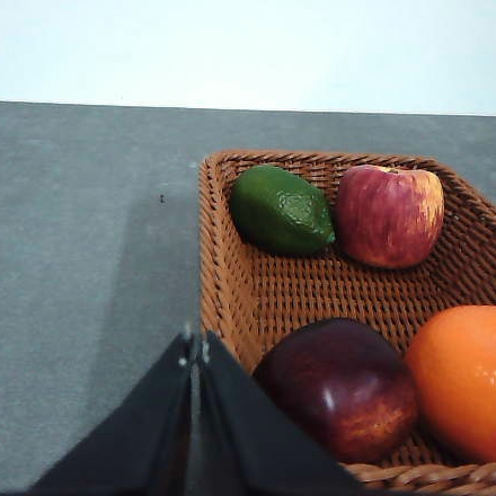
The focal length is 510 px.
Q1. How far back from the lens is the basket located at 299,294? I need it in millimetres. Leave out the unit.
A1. 340

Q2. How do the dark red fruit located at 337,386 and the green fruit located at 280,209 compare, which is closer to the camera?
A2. dark red fruit

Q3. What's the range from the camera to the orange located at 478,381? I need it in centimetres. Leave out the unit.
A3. 20.8

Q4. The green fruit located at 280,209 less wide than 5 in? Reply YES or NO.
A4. YES.

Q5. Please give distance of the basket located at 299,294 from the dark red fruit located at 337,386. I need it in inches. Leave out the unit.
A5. 5.6

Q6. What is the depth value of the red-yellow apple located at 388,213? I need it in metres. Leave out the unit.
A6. 0.331

